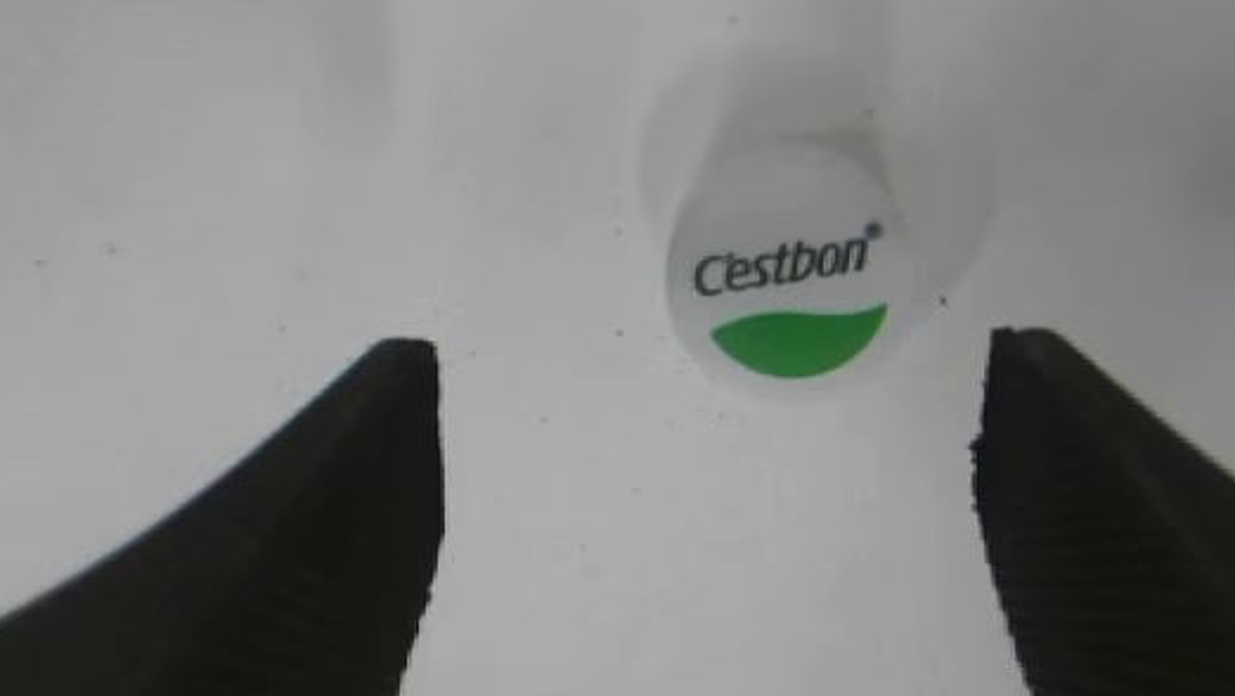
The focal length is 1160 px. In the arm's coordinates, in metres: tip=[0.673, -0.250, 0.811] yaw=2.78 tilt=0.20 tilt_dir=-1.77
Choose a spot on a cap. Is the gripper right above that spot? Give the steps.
Cap: pixel (793, 275)
Where the gripper would land: (717, 383)
Error right in the image ≈ 0.009 m
Error up in the image ≈ 0.013 m
Image right, in the arm's axes = (cos(yaw), sin(yaw)) = (cos(2.78), sin(2.78)) = (-0.935, 0.354)
Image up, in the arm's axes = (-sin(yaw), cos(yaw)) = (-0.354, -0.935)
Move = error right × image right + error up × image up = 0.009 × (-0.935, 0.354) + 0.013 × (-0.354, -0.935) = (-0.013, -0.009) m
New position = tip + move = (0.673, -0.250) + (-0.013, -0.009) = (0.660, -0.259) m
Distance to move = √((-0.013)² + (-0.009)²) = 0.016 m
Lined up (within 0.02 m)? 0.016 < 0.02, so yes
